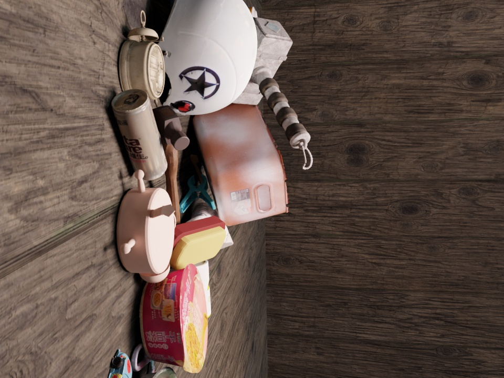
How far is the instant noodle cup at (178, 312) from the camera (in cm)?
81.7
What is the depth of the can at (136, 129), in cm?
71.2
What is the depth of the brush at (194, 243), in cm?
89.2
